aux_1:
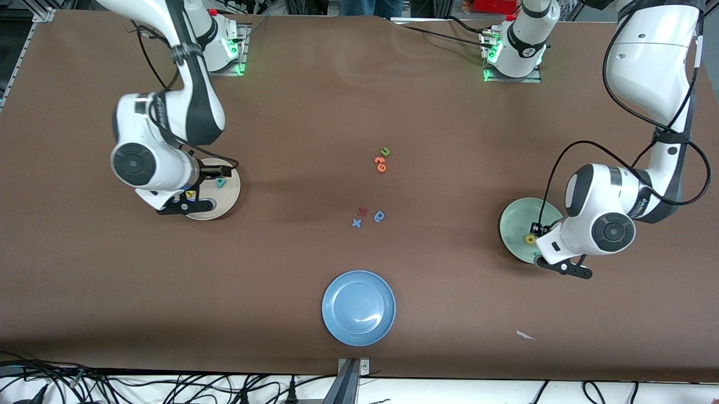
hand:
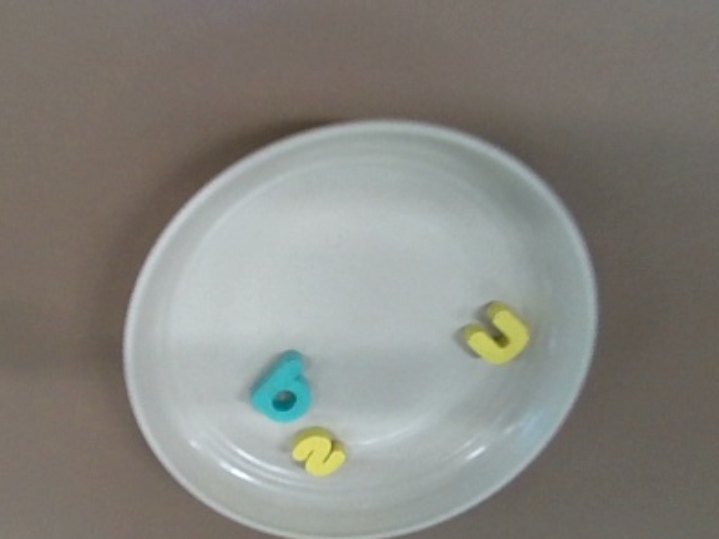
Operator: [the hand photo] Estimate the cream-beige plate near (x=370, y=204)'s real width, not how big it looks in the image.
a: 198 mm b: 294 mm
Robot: a
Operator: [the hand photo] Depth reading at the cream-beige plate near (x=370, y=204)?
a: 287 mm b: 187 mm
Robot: a
